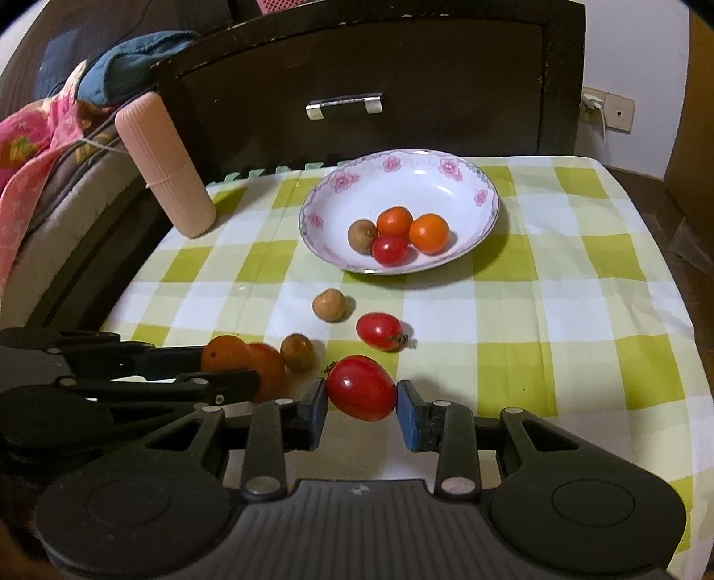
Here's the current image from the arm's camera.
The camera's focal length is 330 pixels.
<question>Report the depth value at the point at (x=472, y=401). I need it in millimetres. Answer in JSON.</question>
<answer>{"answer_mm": 203}</answer>
<question>Along the viewing direction, how far away is the point at (x=238, y=322) (millimetres)? Answer in JSON.</question>
<answer>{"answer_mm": 281}</answer>
<question>Along the viewing direction, how far away is the point at (x=546, y=374) (millimetres)? Answer in JSON.</question>
<answer>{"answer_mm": 200}</answer>
<question>depth from camera for the point at (x=333, y=211)
I need it in millimetres. Answer in JSON.</question>
<answer>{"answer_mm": 325}</answer>
<question>Please report the distance between the lens and the point at (x=476, y=331). I need it in millimetres. Answer in JSON.</question>
<answer>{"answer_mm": 232}</answer>
<question>what depth is the point at (x=553, y=489) at
I need it in millimetres. Answer in JSON.</question>
<answer>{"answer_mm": 50}</answer>
